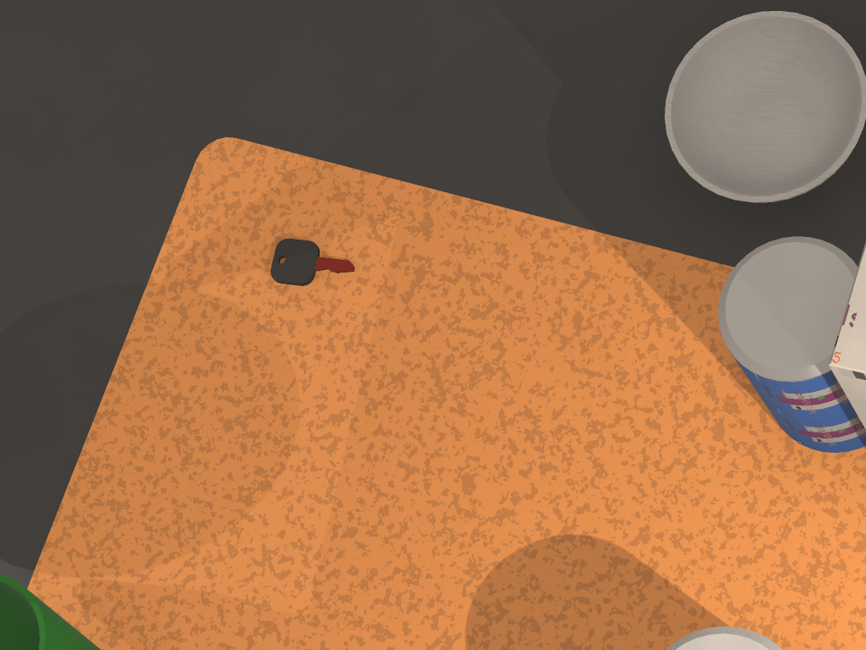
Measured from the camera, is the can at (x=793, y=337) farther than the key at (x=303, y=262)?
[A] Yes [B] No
B
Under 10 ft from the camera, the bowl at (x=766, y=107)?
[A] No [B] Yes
B
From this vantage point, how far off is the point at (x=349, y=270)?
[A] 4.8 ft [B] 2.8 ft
A
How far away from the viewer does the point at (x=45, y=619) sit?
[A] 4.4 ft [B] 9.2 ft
A
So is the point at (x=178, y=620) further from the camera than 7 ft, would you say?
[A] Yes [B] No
B
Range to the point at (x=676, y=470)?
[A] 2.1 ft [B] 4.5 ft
B
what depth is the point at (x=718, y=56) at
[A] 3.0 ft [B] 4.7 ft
B
